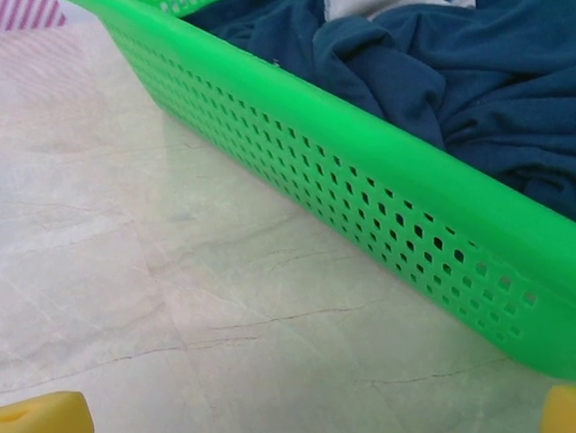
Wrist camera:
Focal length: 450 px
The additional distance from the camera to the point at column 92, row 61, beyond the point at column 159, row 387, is 198 mm.
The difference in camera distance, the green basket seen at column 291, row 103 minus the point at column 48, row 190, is -138 mm.
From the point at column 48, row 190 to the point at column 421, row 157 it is 231 mm.
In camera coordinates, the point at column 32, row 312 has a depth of 204 mm.
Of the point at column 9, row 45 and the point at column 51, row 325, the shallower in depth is the point at column 51, row 325.
